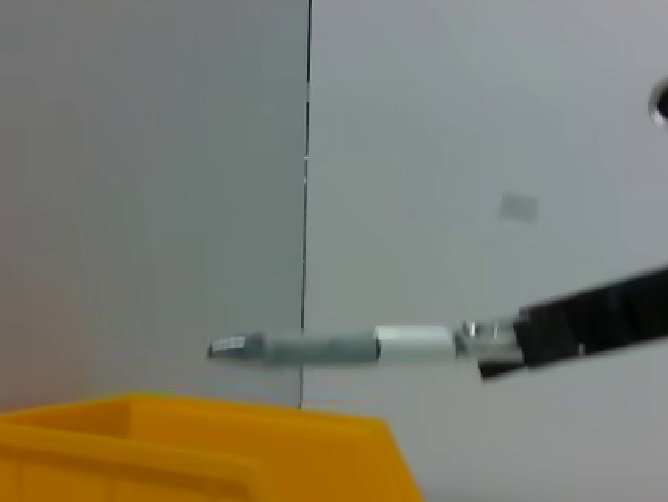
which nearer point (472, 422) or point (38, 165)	Point (38, 165)
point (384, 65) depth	87 cm
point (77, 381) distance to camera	60 cm
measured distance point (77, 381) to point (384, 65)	42 cm
